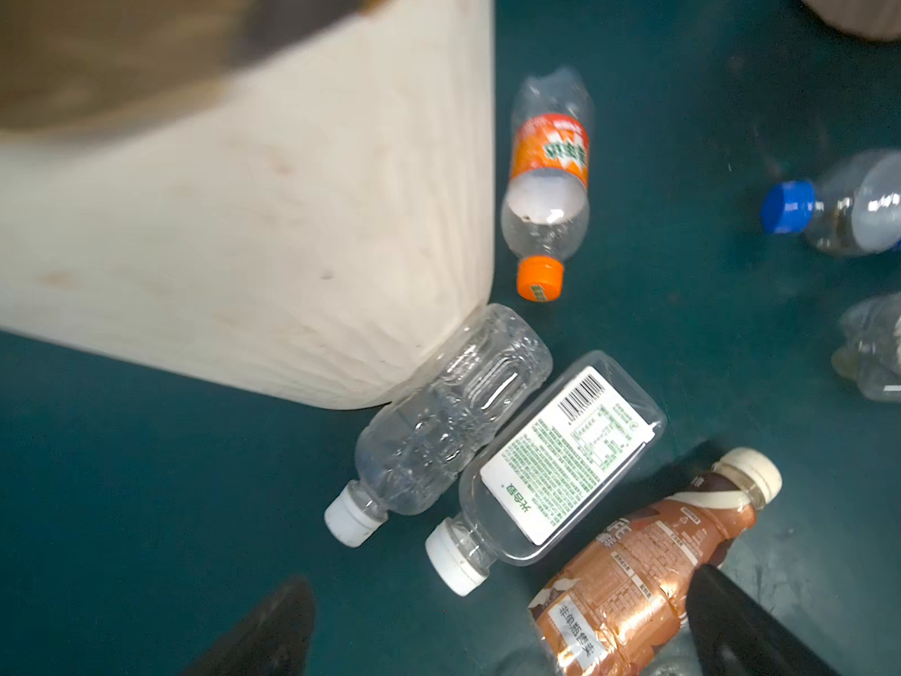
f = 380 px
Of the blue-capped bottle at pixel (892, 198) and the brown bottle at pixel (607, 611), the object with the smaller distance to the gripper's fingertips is the brown bottle.
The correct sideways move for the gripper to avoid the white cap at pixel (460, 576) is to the right.
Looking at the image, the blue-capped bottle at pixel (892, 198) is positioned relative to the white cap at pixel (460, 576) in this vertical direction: up.
